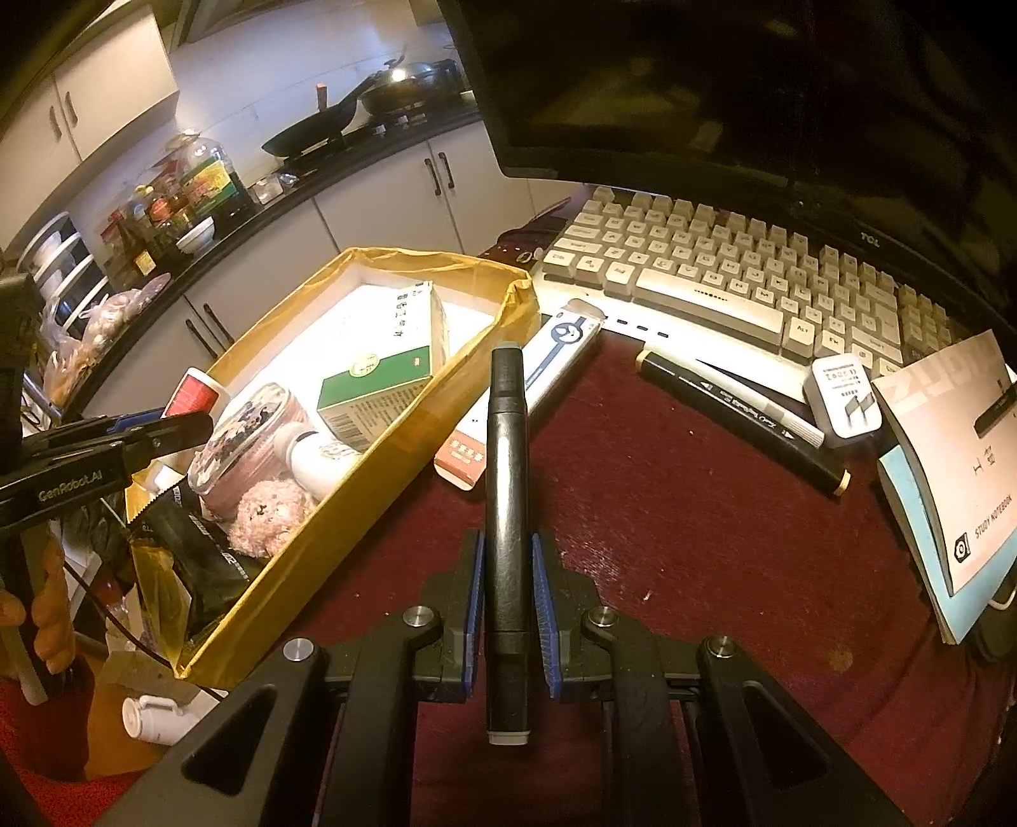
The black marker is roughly 14 mm across.
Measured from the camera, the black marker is 123 mm away.
